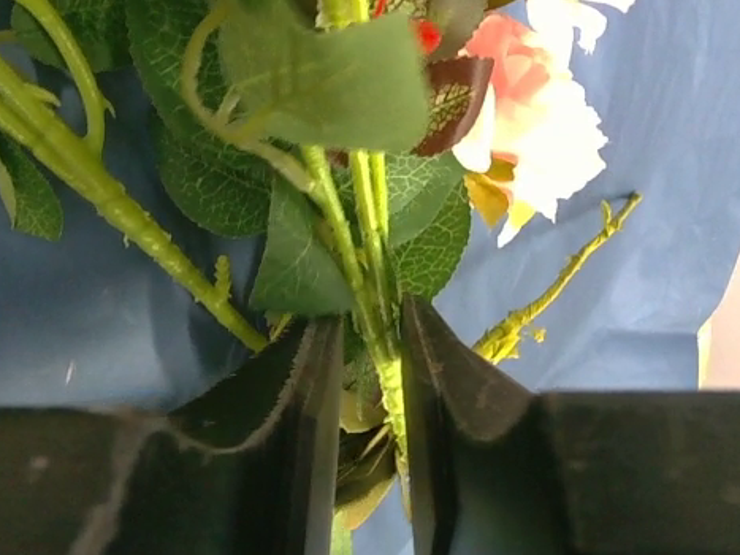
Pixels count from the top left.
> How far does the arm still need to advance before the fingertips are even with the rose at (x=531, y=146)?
Approximately 2.6 cm.
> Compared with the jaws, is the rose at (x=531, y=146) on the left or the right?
I'd say right.
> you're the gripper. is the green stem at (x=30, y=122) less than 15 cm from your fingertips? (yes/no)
Yes
